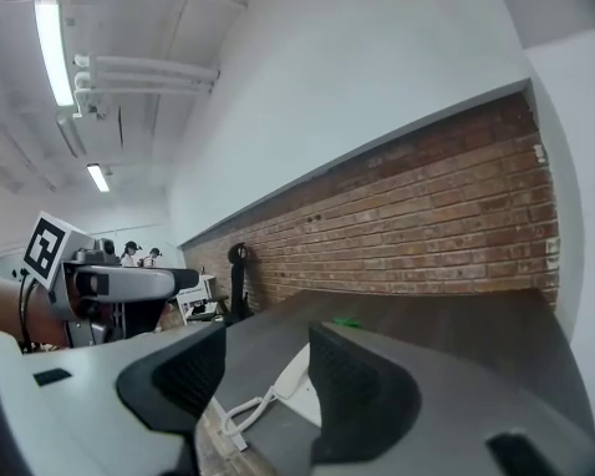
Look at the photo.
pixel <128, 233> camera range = 341.4 centimetres
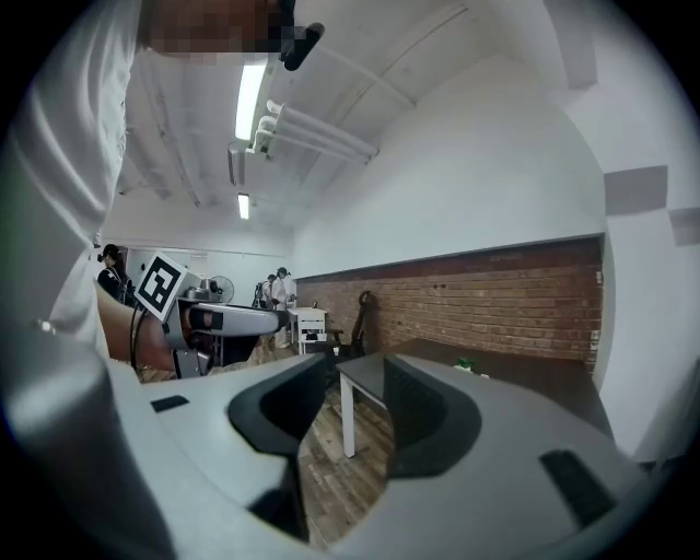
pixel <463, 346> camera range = 101.3 centimetres
